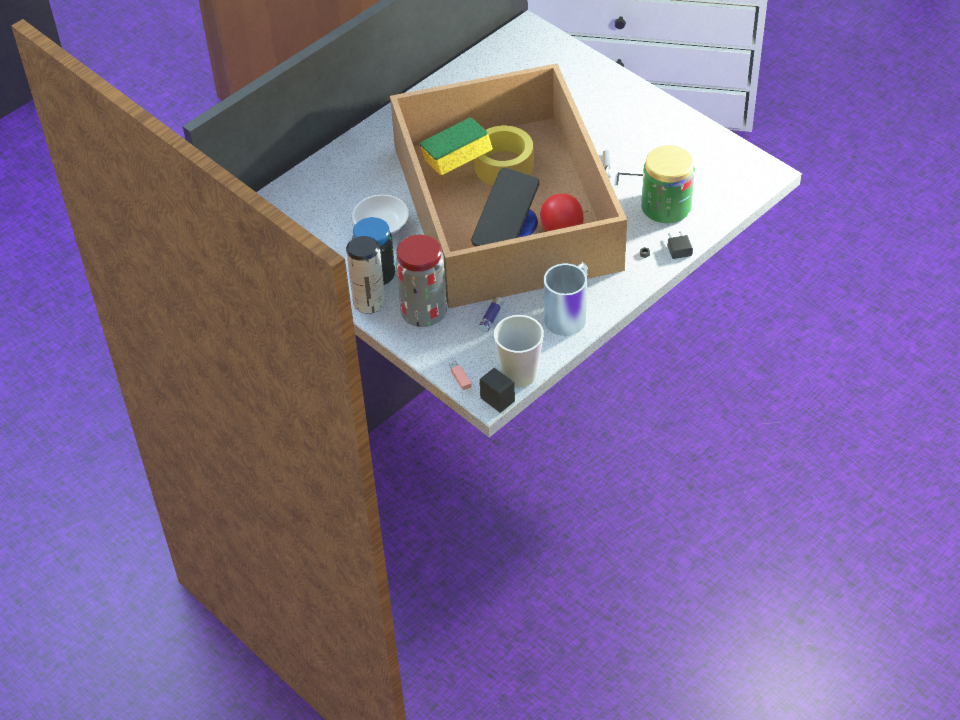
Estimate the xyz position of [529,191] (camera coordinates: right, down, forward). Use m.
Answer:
(0.082, -0.281, 2.890)

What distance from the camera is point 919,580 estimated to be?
3478 mm

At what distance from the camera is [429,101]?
3006mm

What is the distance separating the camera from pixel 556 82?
9.915 ft

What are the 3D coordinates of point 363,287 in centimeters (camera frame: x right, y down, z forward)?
(-18.6, -11.6, 277.3)

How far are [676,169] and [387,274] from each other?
507 mm

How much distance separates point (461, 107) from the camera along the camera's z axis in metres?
3.036

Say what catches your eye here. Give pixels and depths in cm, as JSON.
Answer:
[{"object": "block", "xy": [497, 390], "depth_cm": 264.9}, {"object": "cup", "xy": [519, 348], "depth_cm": 272.6}]

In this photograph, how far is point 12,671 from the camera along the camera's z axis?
11.186 ft

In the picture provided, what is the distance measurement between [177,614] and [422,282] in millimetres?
1121

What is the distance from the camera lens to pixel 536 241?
276.1 centimetres

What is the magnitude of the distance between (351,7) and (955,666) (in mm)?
2312

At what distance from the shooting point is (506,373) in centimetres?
269.6

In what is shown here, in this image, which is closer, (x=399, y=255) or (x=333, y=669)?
(x=399, y=255)

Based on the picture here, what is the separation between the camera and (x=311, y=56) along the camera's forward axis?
294.6 centimetres

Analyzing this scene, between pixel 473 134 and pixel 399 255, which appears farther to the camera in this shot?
pixel 473 134

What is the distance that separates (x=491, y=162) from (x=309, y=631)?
2.897ft

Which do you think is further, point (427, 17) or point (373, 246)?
point (427, 17)
